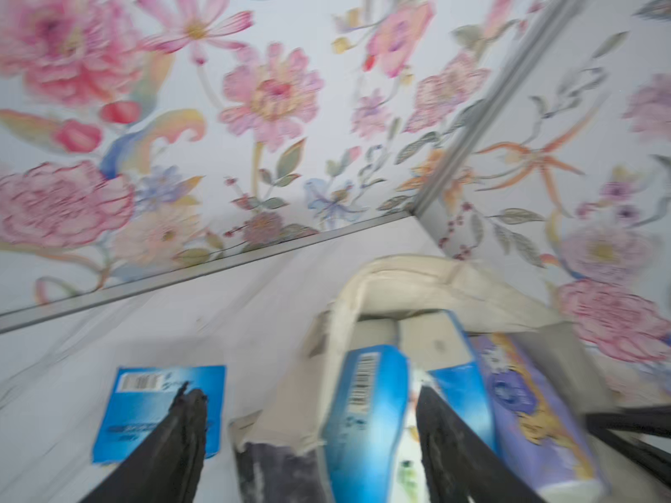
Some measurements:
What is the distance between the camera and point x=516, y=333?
I'd say 12.7 in.

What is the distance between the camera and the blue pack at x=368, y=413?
I'd say 8.3 in.

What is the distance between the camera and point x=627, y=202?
I'd say 20.2 in.

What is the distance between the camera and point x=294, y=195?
I'd say 22.0 in.

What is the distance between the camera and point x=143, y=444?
I'd say 2.7 in.

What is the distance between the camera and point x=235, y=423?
I'd say 15.6 in.

